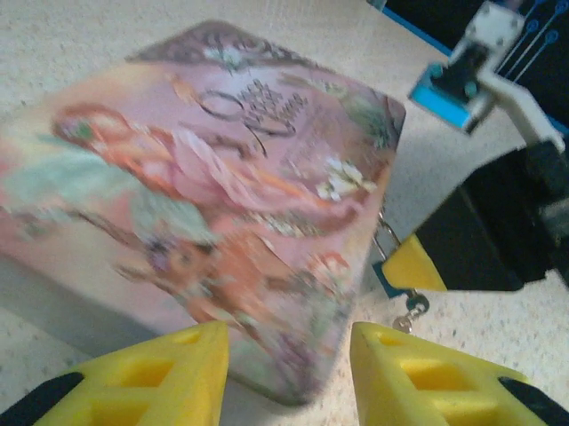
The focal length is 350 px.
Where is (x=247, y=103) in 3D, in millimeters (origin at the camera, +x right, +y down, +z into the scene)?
(-23, -68, 216)

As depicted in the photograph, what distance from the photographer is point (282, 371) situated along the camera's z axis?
118mm

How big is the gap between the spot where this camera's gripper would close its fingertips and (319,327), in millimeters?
43

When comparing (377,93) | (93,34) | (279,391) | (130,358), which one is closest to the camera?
(130,358)

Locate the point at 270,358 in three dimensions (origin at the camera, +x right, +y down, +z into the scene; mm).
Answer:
(-5, 51, 120)

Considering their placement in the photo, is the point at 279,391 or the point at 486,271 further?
the point at 486,271

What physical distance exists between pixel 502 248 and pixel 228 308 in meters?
0.138

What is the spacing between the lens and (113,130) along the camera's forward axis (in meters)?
0.169

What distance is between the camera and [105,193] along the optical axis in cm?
14.5

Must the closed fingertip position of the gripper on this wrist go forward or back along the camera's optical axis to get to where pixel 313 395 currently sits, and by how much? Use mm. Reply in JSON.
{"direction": "forward", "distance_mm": 24}

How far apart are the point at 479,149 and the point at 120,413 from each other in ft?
1.594

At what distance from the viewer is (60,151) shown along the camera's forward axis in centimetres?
15.2

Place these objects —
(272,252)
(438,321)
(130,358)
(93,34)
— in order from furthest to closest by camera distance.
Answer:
(93,34)
(438,321)
(272,252)
(130,358)

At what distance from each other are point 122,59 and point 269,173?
0.285 meters

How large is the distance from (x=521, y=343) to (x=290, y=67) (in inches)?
10.69

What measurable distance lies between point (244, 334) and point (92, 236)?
0.226 ft

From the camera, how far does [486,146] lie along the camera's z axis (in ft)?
1.480

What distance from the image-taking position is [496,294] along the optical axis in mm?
284

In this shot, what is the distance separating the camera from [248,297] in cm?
13.3

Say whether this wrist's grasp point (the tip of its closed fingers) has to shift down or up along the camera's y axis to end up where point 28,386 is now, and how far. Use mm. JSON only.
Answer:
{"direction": "down", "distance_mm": 49}

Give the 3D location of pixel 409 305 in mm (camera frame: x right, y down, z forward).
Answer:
(84, 63, 233)

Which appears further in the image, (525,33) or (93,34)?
(525,33)

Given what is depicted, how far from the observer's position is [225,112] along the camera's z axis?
7.99 inches

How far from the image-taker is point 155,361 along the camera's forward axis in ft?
0.234

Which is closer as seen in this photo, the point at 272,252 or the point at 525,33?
the point at 272,252

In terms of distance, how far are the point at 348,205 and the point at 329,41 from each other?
45.5cm

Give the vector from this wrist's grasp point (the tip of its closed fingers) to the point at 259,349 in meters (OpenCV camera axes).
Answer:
(-0.010, 0.014, 0.029)
